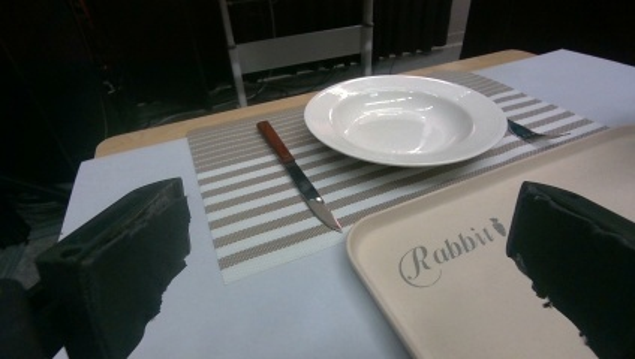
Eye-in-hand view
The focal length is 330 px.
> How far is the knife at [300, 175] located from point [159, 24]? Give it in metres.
About 1.507 metres
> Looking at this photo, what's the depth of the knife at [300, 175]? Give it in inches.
About 12.7 inches
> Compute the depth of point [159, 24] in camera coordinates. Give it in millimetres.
About 1460 millimetres
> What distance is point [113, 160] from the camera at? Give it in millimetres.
About 373 millimetres
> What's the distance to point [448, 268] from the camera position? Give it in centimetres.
About 23.0 centimetres
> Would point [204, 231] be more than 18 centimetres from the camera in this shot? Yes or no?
Yes
